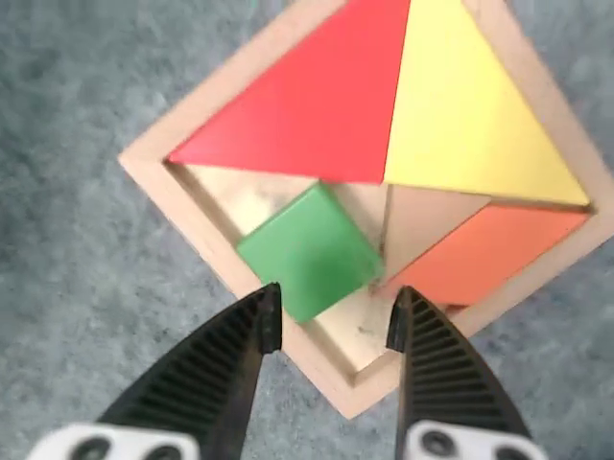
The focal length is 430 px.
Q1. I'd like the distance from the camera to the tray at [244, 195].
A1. About 14.8 cm

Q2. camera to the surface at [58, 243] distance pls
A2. About 15.3 cm

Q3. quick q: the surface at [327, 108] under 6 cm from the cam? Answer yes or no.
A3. No

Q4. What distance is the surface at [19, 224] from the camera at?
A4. About 15.2 cm

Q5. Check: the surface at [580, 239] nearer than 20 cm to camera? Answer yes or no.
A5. Yes

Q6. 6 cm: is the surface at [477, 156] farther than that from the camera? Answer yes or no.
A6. Yes

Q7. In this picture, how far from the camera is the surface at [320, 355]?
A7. About 15.3 cm

